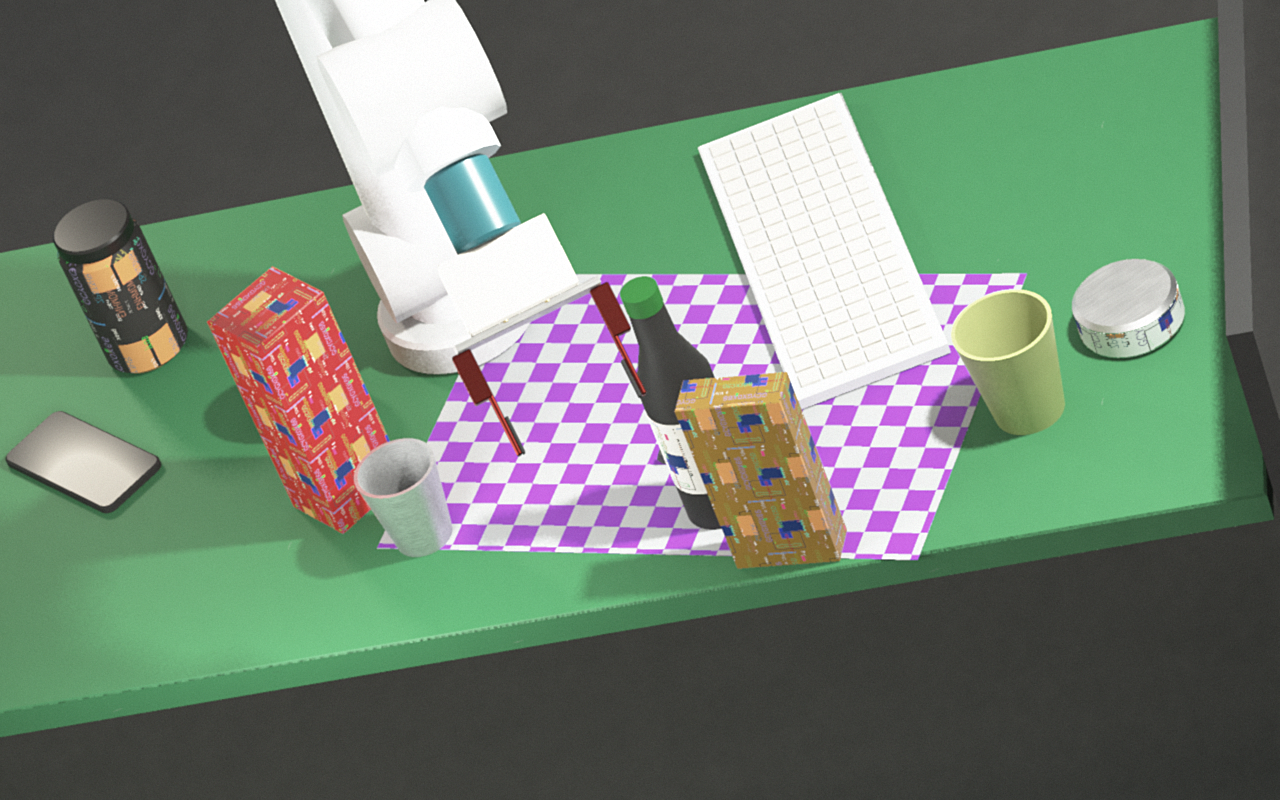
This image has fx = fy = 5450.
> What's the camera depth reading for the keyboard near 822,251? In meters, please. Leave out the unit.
4.47
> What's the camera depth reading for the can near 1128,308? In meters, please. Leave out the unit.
4.27
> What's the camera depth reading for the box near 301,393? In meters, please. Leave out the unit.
4.32
